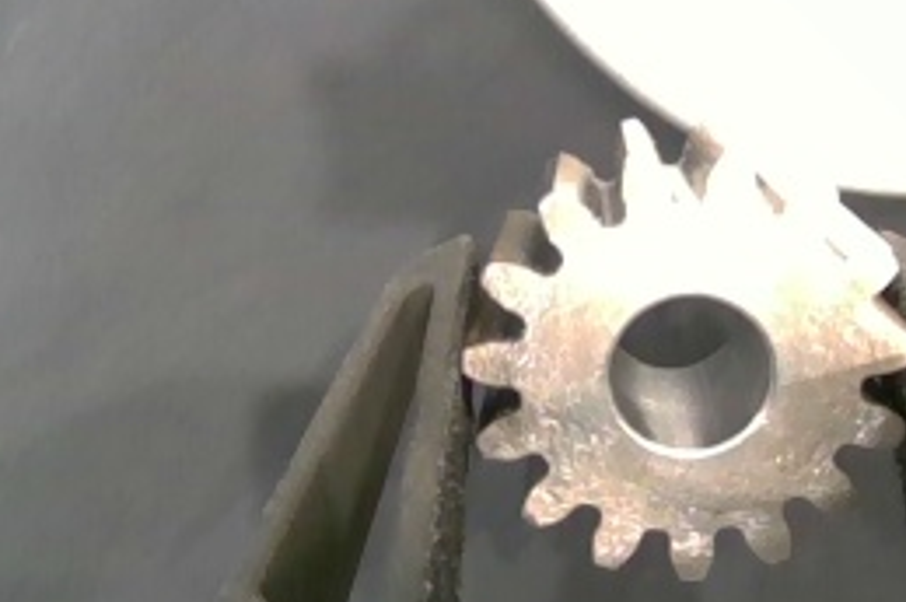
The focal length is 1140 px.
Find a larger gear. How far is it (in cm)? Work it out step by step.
Pixel: (694, 274)
Endpoints: (483, 274), (873, 447)
Size in the image = √((873 − 483)² + (447 − 274)²) = 427 px
Actual size ≈ 3.8 cm
Depth = focal length × actual size / size in the image = 1140 × 3.8 / 427 = 10.1 cm
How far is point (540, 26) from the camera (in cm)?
15.7
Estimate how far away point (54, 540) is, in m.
0.176
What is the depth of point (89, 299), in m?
0.168
